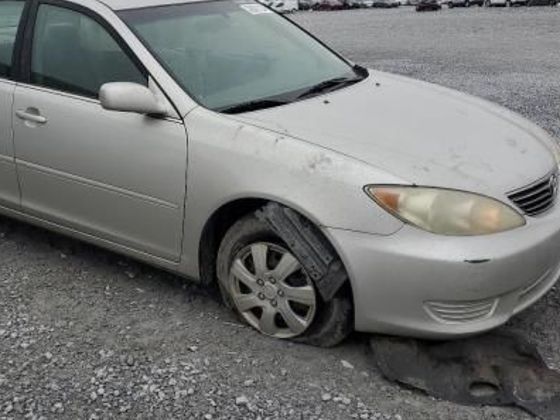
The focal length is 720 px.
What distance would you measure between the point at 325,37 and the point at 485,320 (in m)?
25.5

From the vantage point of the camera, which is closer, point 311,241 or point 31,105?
point 311,241

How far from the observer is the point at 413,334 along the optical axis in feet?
9.92

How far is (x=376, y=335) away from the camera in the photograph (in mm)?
3210

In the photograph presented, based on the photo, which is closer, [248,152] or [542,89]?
[248,152]

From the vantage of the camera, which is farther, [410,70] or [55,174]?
[410,70]

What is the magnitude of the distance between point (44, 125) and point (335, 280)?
178cm

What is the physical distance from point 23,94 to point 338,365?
2187 millimetres

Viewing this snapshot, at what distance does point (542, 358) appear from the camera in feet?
10.5

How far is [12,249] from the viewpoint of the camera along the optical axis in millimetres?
4391

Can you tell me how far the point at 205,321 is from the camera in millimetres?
3533

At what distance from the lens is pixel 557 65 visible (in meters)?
13.3

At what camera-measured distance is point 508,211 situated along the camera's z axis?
118 inches

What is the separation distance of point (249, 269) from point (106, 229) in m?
0.85

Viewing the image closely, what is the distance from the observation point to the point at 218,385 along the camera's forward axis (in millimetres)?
3006

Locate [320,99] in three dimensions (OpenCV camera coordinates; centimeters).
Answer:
(20, -55, 359)

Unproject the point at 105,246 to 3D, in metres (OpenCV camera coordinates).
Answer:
(-0.92, 0.19, 3.77)

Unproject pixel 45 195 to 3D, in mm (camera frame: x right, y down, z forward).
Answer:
(-1276, -76, 3866)

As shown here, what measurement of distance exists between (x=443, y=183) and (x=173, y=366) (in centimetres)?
138

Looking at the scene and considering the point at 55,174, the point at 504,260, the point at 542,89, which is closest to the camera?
the point at 504,260

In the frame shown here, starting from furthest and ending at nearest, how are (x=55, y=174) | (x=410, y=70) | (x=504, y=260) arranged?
(x=410, y=70) > (x=55, y=174) > (x=504, y=260)

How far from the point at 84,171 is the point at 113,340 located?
34.3 inches

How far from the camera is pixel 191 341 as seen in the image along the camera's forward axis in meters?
3.35
